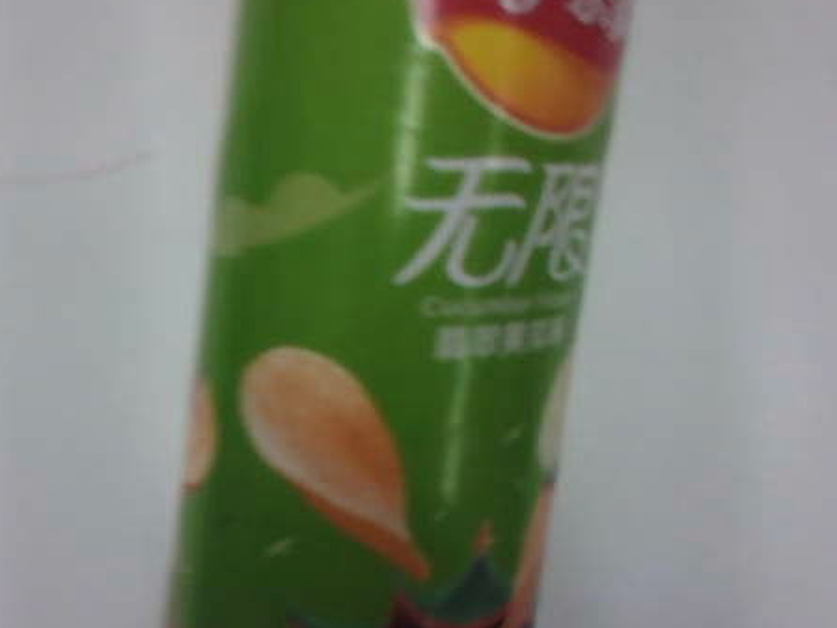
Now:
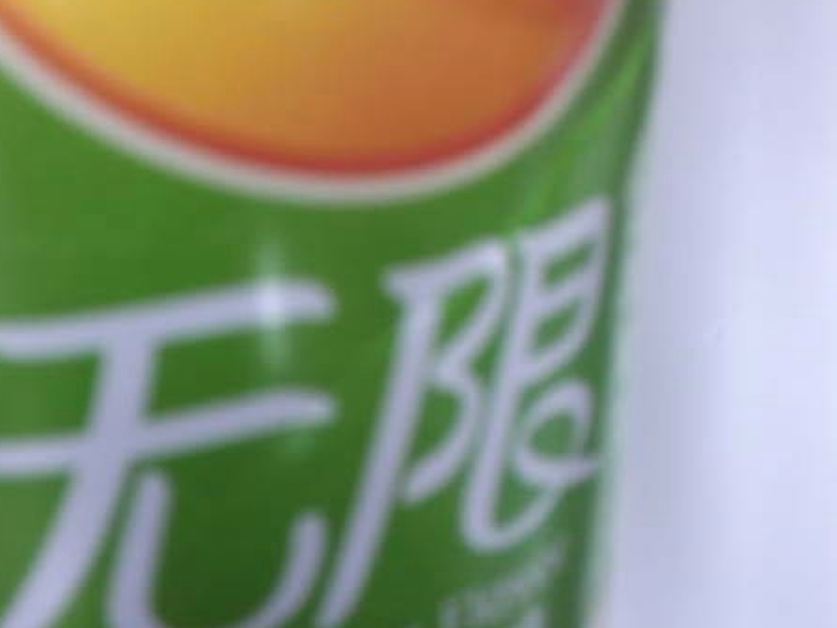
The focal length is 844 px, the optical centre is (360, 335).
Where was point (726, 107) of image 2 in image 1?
out of view
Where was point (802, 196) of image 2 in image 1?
out of view
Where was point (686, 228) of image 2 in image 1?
out of view
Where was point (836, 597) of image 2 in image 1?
[714, 321]
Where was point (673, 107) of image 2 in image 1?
out of view
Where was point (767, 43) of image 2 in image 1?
out of view
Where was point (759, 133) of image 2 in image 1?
out of view
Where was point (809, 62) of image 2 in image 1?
out of view
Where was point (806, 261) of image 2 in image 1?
out of view
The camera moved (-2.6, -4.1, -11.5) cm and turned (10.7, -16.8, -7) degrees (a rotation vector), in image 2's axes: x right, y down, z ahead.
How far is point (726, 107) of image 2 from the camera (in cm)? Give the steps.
Same point in image 1: out of view, so can't triangulate
Estimated depth ≈ 28.9 cm
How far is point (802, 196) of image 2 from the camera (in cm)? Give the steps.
Same point in image 1: out of view, so can't triangulate
Estimated depth ≈ 27.7 cm
